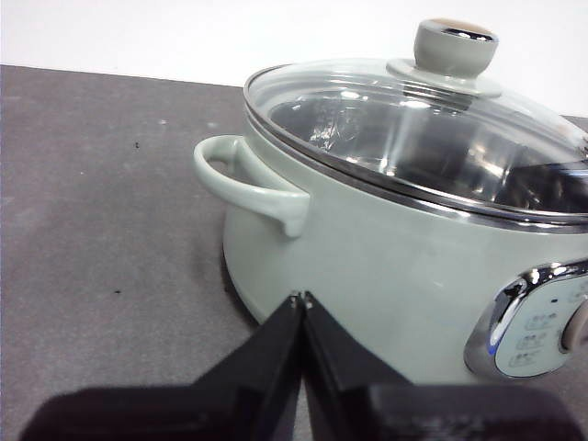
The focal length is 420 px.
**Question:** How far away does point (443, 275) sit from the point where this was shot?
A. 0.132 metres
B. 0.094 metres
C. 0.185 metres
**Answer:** C. 0.185 metres

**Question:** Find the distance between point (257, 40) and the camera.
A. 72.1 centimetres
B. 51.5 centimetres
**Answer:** A. 72.1 centimetres

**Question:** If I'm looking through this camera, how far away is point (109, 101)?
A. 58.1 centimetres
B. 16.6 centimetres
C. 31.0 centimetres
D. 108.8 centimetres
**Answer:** A. 58.1 centimetres

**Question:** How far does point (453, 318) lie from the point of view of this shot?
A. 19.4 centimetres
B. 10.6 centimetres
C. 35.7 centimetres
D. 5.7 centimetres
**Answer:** A. 19.4 centimetres

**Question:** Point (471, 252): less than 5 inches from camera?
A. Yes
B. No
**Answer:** B. No

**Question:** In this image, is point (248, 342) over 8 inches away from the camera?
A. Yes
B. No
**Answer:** B. No

